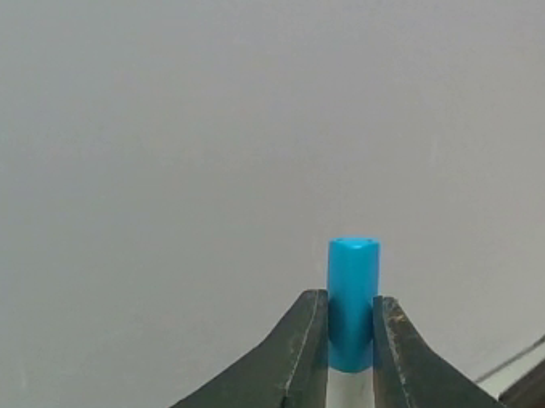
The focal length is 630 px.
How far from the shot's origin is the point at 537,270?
17.89 inches

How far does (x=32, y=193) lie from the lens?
0.850ft

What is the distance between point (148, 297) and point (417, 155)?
16.8 cm

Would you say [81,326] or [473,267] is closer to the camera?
[81,326]

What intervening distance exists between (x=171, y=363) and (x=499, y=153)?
0.24m

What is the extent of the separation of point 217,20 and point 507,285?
0.29 meters

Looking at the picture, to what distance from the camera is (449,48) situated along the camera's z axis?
1.121 feet

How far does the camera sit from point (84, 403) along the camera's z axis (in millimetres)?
300

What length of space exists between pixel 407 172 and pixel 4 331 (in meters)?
0.22

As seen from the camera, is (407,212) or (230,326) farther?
(407,212)

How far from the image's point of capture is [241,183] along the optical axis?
1.000ft

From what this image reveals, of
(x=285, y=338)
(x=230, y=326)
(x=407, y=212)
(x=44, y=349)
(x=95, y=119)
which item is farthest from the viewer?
(x=407, y=212)

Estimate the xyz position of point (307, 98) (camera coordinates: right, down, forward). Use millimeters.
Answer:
(18, -51, 308)

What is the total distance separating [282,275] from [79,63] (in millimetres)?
146

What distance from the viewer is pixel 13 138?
0.25 m

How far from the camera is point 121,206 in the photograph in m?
0.28

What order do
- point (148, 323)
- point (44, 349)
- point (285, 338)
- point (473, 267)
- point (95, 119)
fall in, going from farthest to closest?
1. point (473, 267)
2. point (148, 323)
3. point (44, 349)
4. point (95, 119)
5. point (285, 338)

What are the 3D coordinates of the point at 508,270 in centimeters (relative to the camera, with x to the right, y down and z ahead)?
(17.0, 4.8, 43.5)

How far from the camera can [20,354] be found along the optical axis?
27.8 cm

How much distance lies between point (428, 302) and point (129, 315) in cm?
19.6

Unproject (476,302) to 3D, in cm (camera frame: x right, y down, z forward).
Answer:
(14.2, 6.9, 42.4)

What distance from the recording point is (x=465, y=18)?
1.112 ft

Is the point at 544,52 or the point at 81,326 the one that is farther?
the point at 544,52
